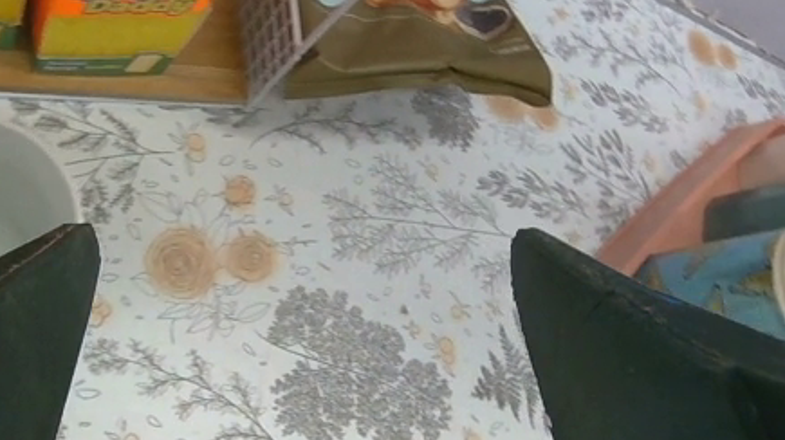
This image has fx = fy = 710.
**How far does the arm still need to advance before the fingertips are even with the blue patterned mug at (778, 282)? Reply in plain English.**
For the fingertips to be even with the blue patterned mug at (778, 282), the arm must advance 128 millimetres.

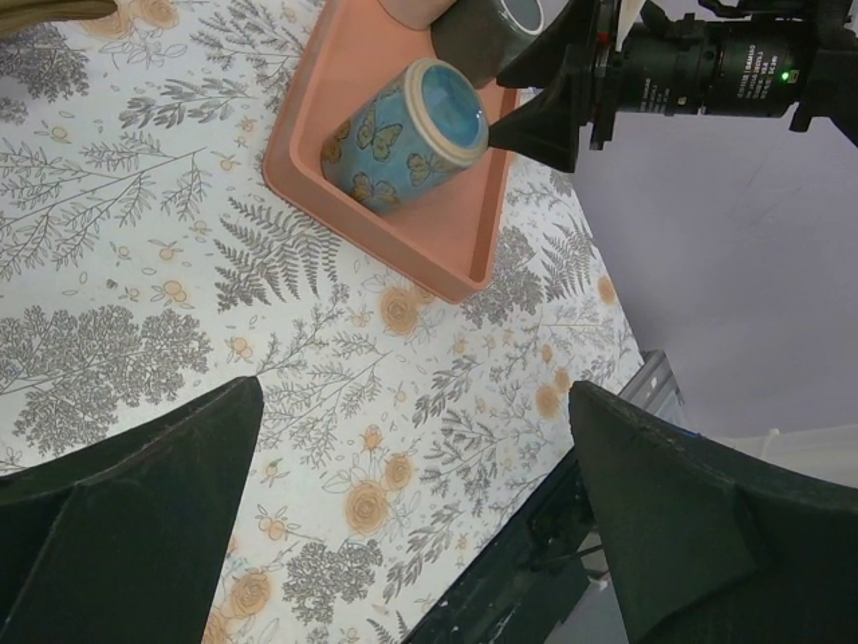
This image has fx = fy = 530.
**How far does the arm still need to advance before the fingertips are even with the blue butterfly cup at (421, 133)? Reply in plain English.**
For the fingertips to be even with the blue butterfly cup at (421, 133), the arm must advance 249 millimetres.

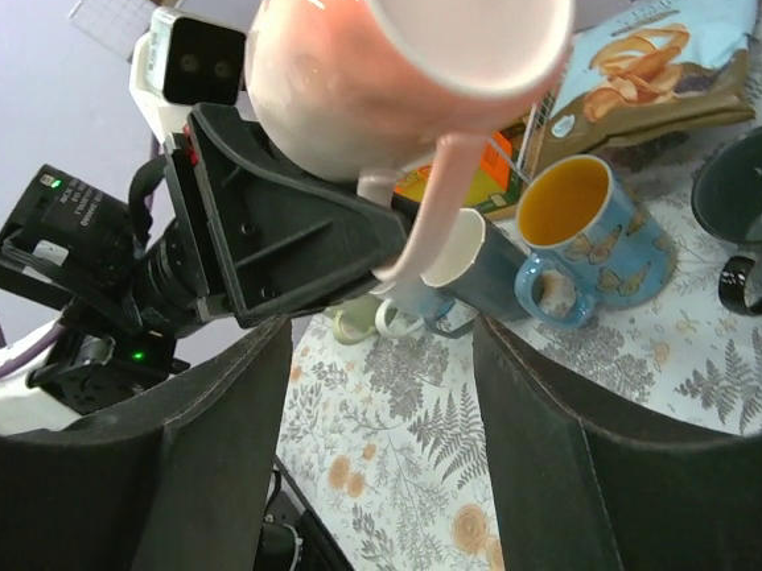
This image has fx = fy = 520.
**How far does the arm still need to advance before the fingertips are even with the pink cup at (399, 49)? Reply in plain English.**
For the fingertips to be even with the pink cup at (399, 49), the arm must advance 32 millimetres.

